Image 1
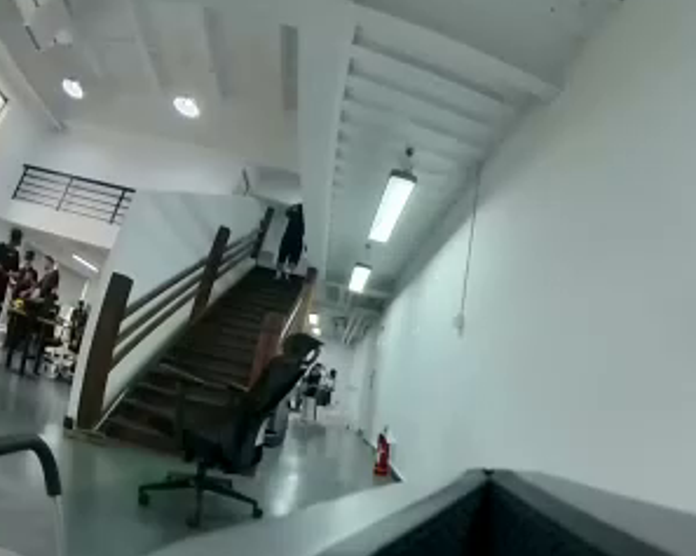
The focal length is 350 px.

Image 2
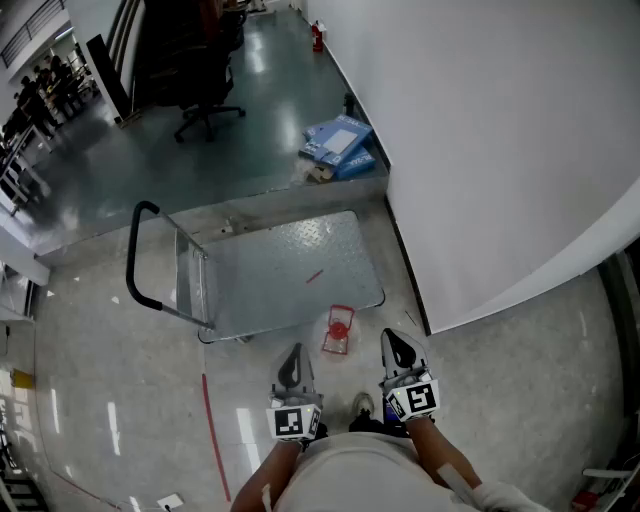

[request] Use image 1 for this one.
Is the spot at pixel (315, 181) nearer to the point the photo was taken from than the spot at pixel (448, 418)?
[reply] no
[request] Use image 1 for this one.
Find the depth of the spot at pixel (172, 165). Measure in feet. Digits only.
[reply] 20.7
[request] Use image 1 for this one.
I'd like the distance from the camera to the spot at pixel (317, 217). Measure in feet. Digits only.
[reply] 12.2
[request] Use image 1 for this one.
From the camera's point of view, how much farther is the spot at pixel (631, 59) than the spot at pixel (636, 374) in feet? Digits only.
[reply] 0.9
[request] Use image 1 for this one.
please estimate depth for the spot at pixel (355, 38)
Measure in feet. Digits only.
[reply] 6.2
